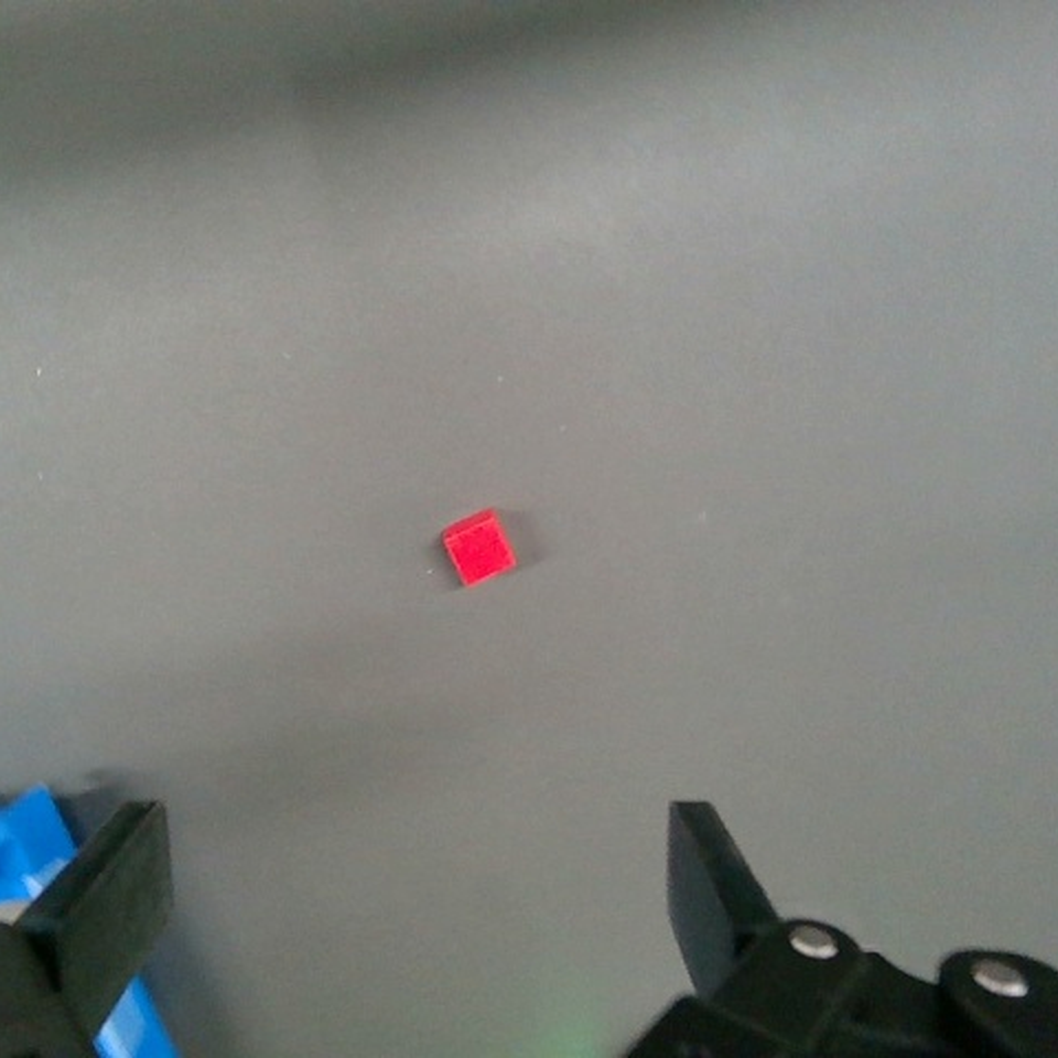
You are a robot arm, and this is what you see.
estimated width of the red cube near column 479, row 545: 38 millimeters
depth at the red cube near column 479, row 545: 562 millimeters
